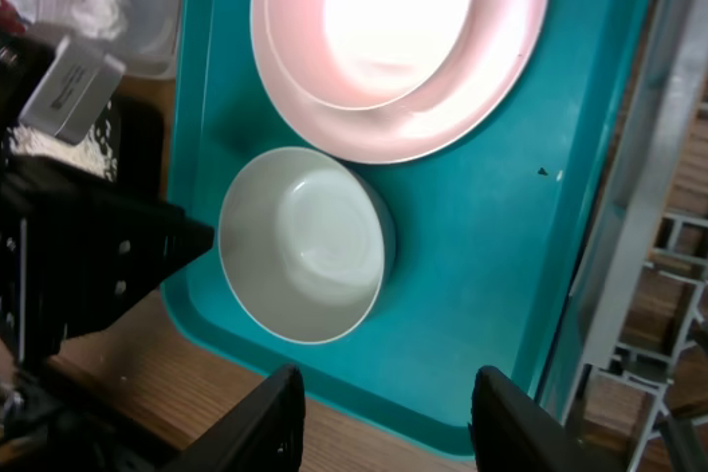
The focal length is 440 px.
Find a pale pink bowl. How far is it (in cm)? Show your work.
Position in the image: (361, 42)
Edges: (271, 49), (452, 49)
Size in the image = 452 - 271 = 181 px
True size ~ 10.3 cm
Distance = focal length * true size / size in the image = 440 * 10.3 / 181 = 25.0 cm
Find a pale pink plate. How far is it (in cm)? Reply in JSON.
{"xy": [392, 134], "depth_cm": 26.8}
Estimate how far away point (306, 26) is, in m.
0.269
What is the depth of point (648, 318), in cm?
23.2
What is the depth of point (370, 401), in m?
0.305
